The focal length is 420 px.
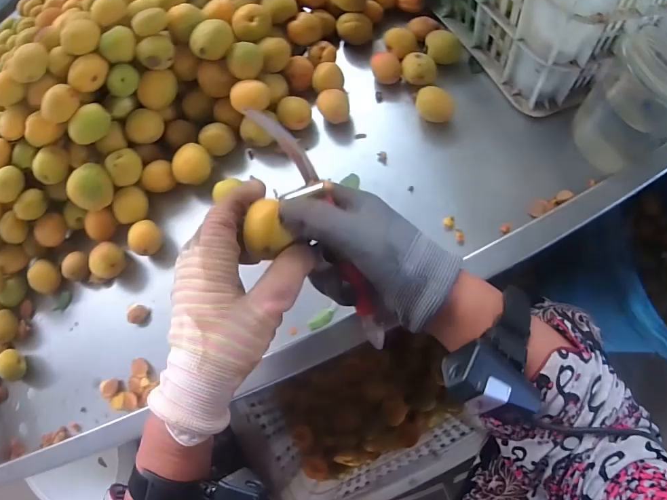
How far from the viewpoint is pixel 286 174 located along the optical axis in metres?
0.46

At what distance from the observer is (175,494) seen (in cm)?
23.0

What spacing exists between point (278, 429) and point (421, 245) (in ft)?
1.50

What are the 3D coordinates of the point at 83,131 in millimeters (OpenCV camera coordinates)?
(-261, -138, 378)

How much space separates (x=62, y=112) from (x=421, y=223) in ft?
1.29

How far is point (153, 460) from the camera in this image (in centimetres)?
23.0

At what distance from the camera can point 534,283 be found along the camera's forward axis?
1.889ft

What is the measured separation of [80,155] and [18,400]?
338 millimetres

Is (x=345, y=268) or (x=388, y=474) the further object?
(x=388, y=474)

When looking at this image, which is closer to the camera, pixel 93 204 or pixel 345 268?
pixel 345 268

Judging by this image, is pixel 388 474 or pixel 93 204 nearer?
pixel 93 204

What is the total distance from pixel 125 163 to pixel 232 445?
382 mm

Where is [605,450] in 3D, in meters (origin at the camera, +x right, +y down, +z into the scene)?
(0.201, 0.128, 0.221)

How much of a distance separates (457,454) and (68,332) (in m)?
0.51

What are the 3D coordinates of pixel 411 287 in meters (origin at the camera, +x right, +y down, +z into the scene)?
(0.050, 0.023, 0.261)

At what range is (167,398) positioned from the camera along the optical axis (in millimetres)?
235

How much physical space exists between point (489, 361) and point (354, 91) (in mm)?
354

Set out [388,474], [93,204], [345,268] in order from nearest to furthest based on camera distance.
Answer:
[345,268]
[93,204]
[388,474]

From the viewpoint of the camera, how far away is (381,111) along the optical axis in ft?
1.51

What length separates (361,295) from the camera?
0.990 feet

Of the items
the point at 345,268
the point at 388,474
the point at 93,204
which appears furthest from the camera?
the point at 388,474

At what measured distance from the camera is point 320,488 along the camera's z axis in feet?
1.89

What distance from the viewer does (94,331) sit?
0.42 m
